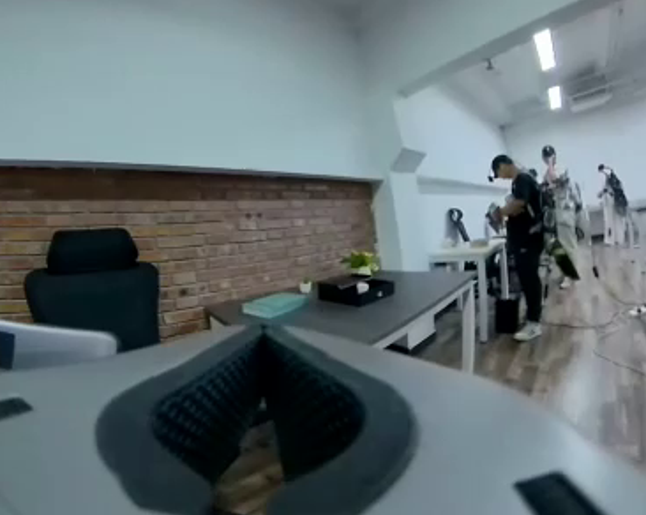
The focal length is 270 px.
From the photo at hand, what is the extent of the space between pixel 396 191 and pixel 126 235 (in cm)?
182.5

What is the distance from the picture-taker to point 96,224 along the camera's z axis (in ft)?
2.863

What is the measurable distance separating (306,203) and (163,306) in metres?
1.017

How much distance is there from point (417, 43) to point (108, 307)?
2.515m

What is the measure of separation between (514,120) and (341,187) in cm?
552.9

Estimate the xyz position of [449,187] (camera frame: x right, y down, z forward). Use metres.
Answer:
(1.607, -0.811, 3.212)

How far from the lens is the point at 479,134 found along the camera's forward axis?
4036mm

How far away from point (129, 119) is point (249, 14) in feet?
3.569

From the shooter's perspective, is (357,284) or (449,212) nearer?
(357,284)

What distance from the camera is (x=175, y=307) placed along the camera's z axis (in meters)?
1.131

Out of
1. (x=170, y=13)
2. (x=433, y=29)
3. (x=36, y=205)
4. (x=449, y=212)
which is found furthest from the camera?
(x=449, y=212)

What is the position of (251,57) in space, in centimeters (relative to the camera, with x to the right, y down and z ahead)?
(-37.9, -114.0, 120.7)

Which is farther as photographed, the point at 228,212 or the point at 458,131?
the point at 458,131

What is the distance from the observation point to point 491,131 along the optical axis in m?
4.794

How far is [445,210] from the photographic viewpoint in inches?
123.78

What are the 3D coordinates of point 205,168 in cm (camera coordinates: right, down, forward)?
(-53.8, -40.0, 109.6)

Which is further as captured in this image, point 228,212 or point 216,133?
point 228,212

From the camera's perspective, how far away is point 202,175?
3.907 ft

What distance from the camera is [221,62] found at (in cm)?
108.3

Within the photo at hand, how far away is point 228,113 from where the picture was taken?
44.76 inches

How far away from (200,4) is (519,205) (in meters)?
2.681

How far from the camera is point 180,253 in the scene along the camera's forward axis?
3.739 feet

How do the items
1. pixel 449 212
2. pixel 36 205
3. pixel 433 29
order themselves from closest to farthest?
pixel 36 205, pixel 433 29, pixel 449 212
